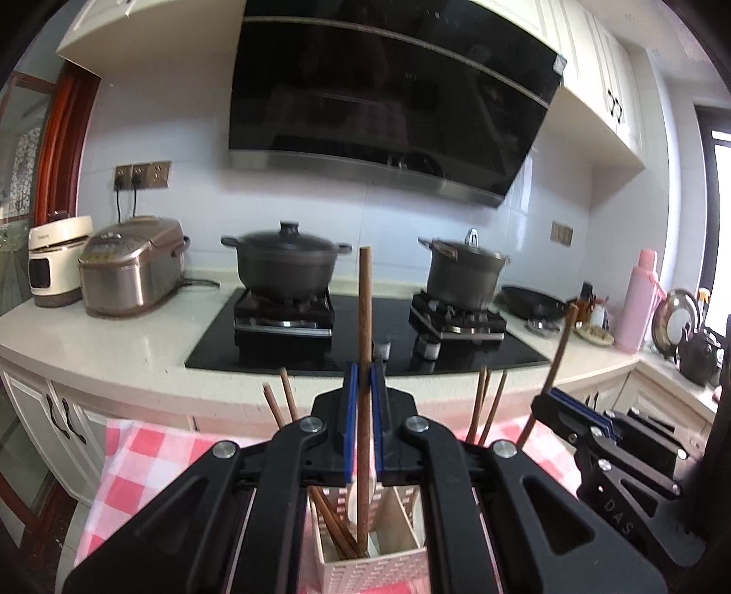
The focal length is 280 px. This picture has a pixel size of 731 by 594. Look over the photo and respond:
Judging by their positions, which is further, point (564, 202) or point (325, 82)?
point (564, 202)

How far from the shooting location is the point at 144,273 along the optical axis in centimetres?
49.9

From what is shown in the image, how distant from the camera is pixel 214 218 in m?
0.798

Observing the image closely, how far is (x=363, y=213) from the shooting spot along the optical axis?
35.56 inches

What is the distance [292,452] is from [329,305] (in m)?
0.561

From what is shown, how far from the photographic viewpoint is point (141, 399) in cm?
31.6

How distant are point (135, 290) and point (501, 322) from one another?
91.3 cm

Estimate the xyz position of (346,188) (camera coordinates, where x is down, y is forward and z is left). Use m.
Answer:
(-0.364, 0.864, 0.057)

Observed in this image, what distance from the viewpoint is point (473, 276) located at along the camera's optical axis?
648 millimetres

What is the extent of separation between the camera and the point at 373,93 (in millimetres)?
586

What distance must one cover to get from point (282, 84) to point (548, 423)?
0.800 meters

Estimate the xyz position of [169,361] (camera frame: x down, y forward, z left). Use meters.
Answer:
(0.105, 0.395, 0.337)

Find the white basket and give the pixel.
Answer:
[365,567]

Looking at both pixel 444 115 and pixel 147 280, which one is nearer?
pixel 147 280

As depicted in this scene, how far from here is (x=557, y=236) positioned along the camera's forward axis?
110.6 centimetres

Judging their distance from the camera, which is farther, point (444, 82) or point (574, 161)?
point (574, 161)

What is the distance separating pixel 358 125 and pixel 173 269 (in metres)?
0.628

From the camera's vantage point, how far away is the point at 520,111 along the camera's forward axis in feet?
2.014
